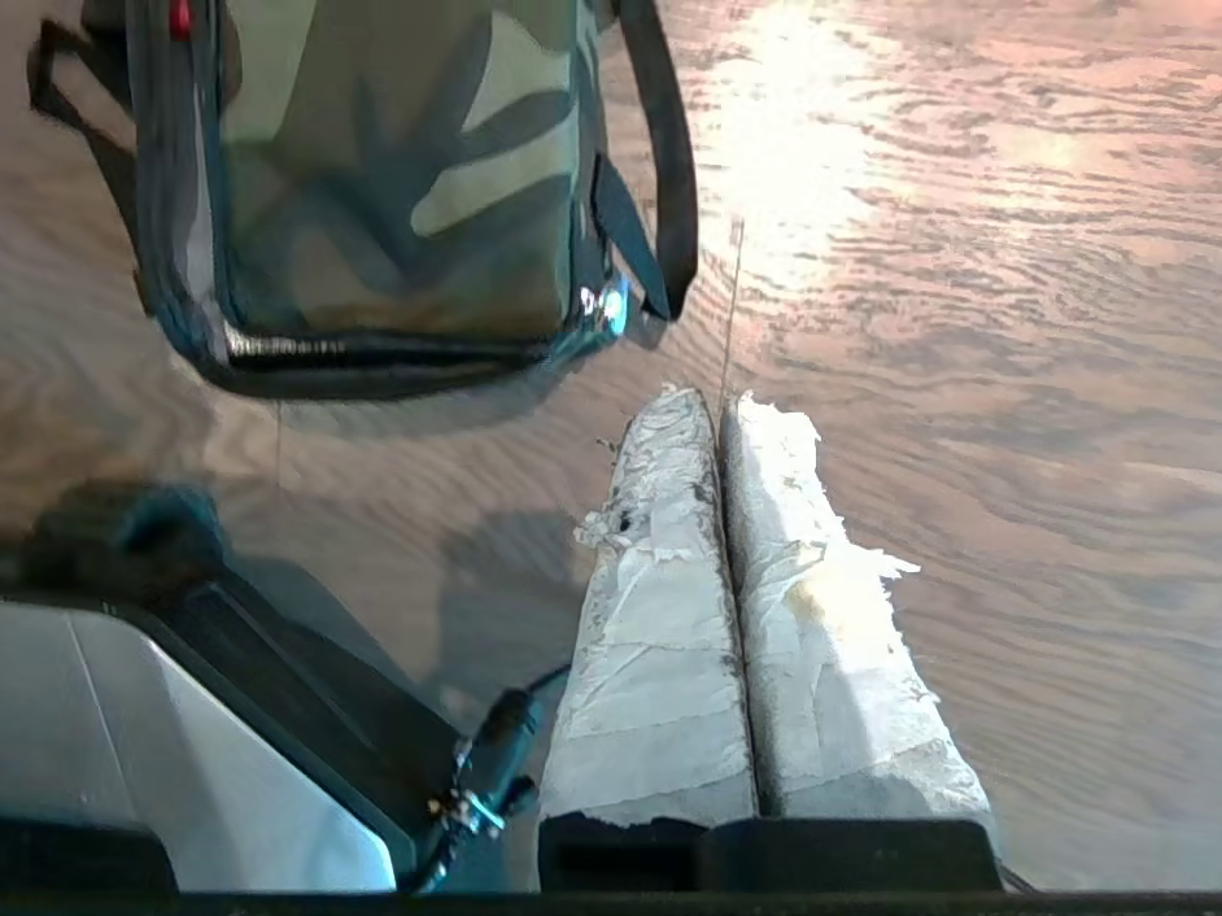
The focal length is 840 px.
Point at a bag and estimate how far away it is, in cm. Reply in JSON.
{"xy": [370, 190], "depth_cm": 37.2}
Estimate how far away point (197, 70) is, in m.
0.379
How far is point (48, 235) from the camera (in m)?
0.533
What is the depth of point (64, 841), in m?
0.345
